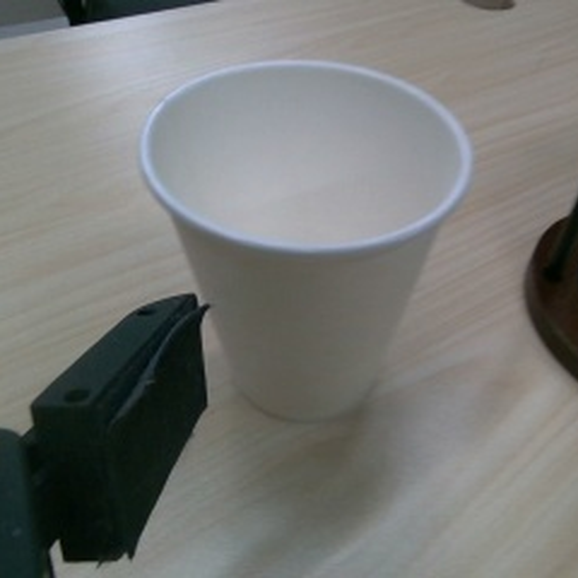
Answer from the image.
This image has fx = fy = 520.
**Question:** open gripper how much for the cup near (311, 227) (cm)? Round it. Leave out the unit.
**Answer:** 7

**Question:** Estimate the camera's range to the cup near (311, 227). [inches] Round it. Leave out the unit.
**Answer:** 7

